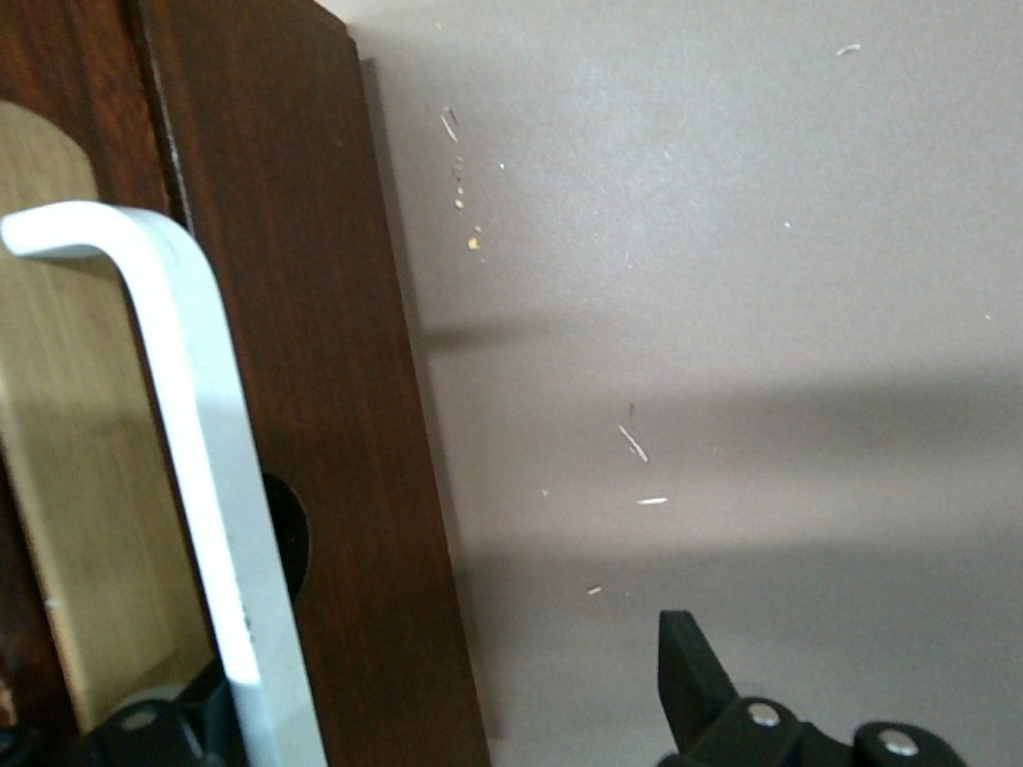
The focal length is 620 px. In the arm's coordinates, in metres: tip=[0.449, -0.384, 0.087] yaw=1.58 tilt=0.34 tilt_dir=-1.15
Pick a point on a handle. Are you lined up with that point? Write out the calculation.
Handle: pixel (194, 449)
Spot straight below the gripper: (563, 492)
Offset right in the picture ≈ -0.028 m
Offset up in the picture ≈ 0.064 m
Picture right, in the arm's axes = (cos(yaw), sin(yaw)) = (cos(1.58), sin(1.58)) = (-0.009, 1.000)
Picture up, in the arm's axes = (-sin(yaw), cos(yaw)) = (-1.000, -0.009)
Move = offset right × picture right + offset up × picture up = -0.028 × (-0.009, 1.000) + 0.064 × (-1.000, -0.009) = (-0.064, -0.029) m
Goal = tip + move = (0.449, -0.384) + (-0.064, -0.029) = (0.385, -0.413) m
Length of the move = √((-0.064)² + (-0.029)²) = 0.070 m
Lined up (within 0.02 m)? 0.070 ≥ 0.02, so no
